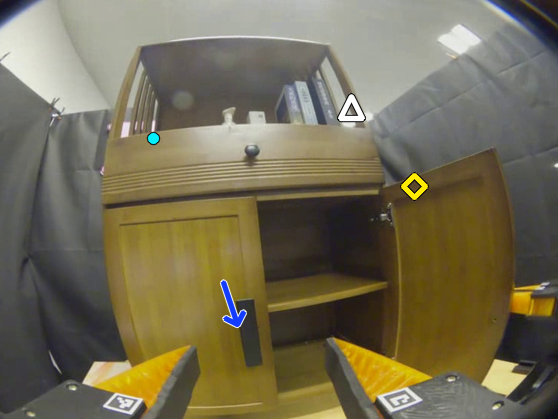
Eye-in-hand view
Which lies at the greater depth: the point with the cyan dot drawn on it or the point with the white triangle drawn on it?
the point with the white triangle drawn on it
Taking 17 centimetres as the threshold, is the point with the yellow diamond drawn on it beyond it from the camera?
yep
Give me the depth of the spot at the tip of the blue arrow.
30.2 centimetres
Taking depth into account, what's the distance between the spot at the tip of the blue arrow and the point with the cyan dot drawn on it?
34.3 centimetres
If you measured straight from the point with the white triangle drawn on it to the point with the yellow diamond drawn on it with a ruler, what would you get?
26.1 centimetres
